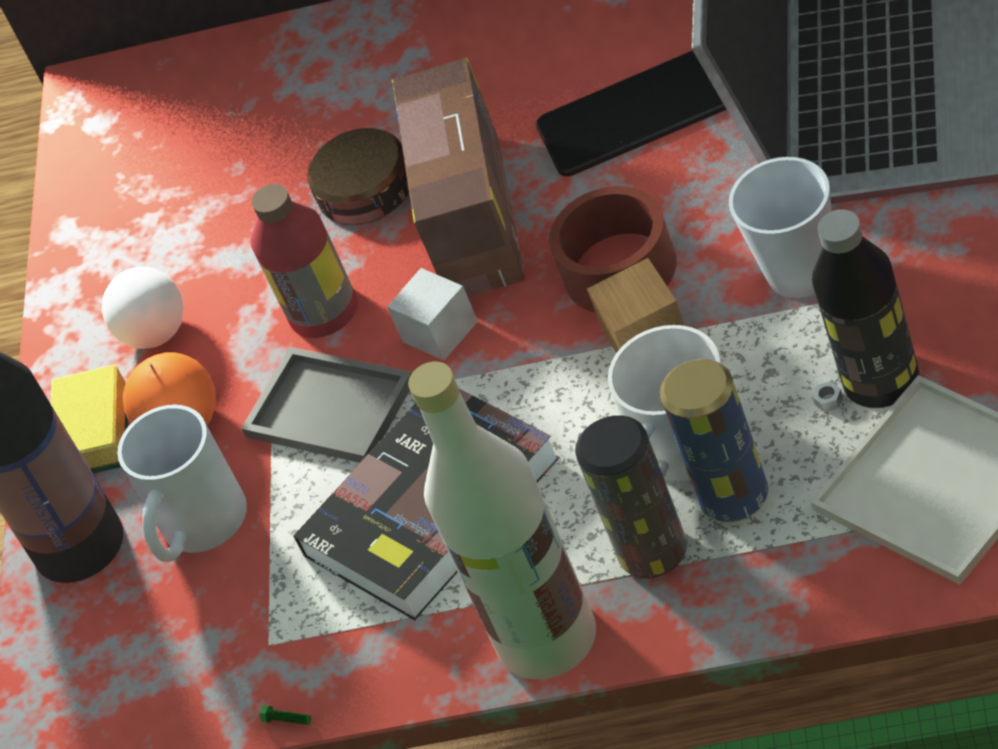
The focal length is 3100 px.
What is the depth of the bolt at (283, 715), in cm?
232.5
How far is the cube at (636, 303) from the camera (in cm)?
237.5
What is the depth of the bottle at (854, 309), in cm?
222.0
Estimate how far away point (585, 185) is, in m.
2.55
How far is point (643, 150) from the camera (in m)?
2.56
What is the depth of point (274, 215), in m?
2.43
